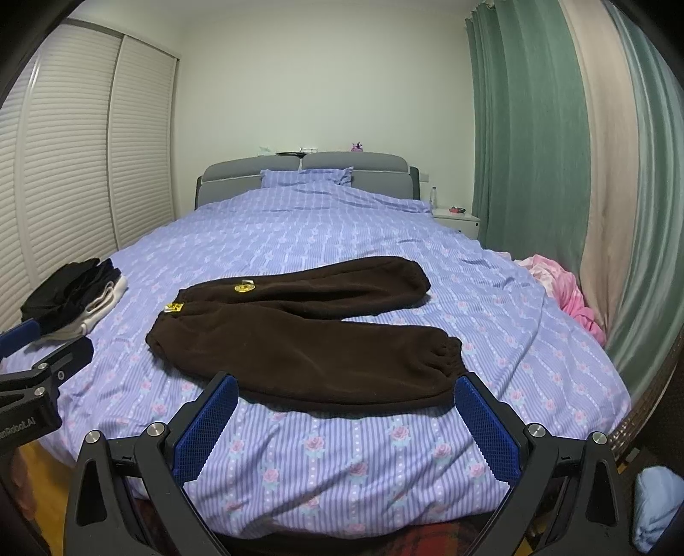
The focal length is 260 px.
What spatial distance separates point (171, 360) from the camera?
31.3 cm

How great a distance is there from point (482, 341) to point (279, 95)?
2.33 metres

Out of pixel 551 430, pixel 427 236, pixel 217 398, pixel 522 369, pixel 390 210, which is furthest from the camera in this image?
pixel 390 210

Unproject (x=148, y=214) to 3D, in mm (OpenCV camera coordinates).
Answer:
(-1633, -674, 1688)

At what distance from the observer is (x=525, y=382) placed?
32.0cm

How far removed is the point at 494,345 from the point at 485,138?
1.95 metres

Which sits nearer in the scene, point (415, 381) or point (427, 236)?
point (415, 381)

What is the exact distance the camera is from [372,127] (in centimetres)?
185.5

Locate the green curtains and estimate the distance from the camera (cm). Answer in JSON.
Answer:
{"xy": [526, 141], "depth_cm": 112.2}

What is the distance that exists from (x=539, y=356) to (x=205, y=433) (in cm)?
49.1

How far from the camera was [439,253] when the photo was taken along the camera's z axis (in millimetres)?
762

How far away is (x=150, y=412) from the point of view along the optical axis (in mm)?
268

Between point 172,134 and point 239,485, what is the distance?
2.77m

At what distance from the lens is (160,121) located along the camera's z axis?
1.52 metres

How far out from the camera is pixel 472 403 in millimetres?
87

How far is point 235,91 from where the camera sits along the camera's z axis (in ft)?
5.43

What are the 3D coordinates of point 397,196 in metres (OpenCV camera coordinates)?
(0.384, -0.716, 1.803)

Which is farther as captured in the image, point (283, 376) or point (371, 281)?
point (371, 281)
